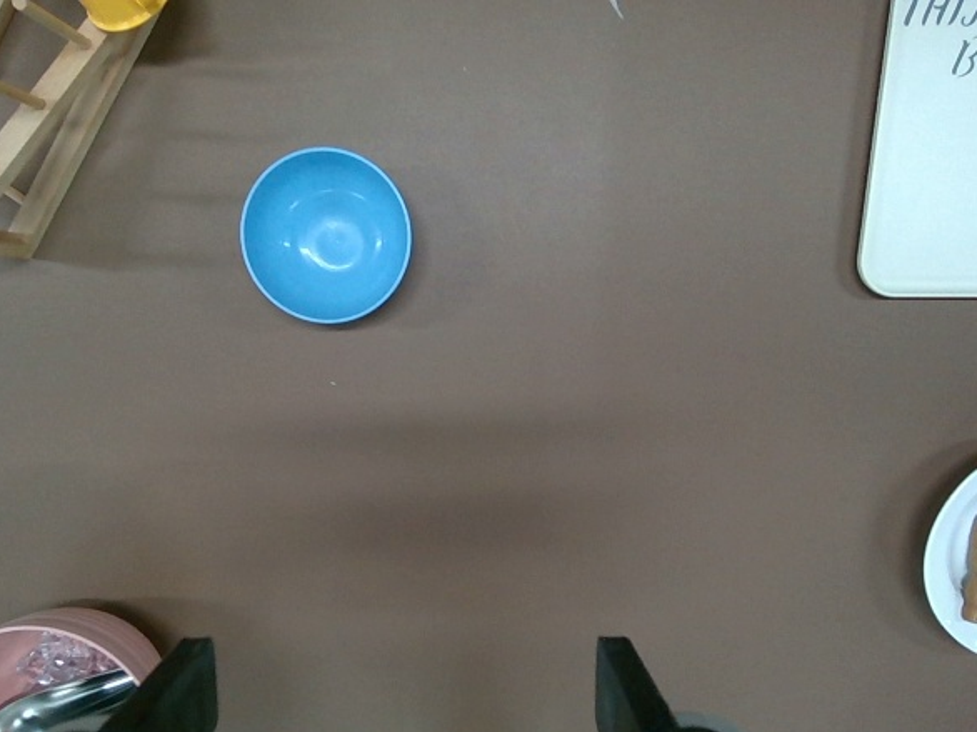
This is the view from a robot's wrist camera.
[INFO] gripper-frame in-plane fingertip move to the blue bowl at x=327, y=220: Left by 9.1 cm, then up by 18.4 cm.
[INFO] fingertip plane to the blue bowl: 38.9 cm.
